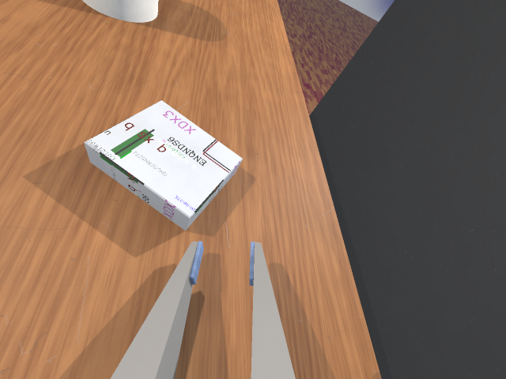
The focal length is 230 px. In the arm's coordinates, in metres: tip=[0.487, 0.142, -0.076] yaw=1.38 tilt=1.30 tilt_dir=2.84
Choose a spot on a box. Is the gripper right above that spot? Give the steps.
Box: pixel (164, 161)
Spot straight below the gripper: (219, 253)
Offset right in the picture ≈ -0.049 m
Offset up in the picture ≈ 0.051 m
Picture right, in the arm's axes = (cos(yaw), sin(yaw)) = (cos(1.38), sin(1.38)) = (0.190, 0.982)
Picture up, in the arm's axes = (-sin(yaw), cos(yaw)) = (-0.982, 0.190)
Move = offset right × picture right + offset up × picture up = -0.049 × (0.190, 0.982) + 0.051 × (-0.982, 0.190) = (-0.059, -0.038) m
New position = tip + move = (0.487, 0.142) + (-0.059, -0.038) = (0.428, 0.104) m
Length of the move = √((-0.059)² + (-0.038)²) = 0.070 m
Lined up (within 0.02 m)? 0.070 ≥ 0.02, so no
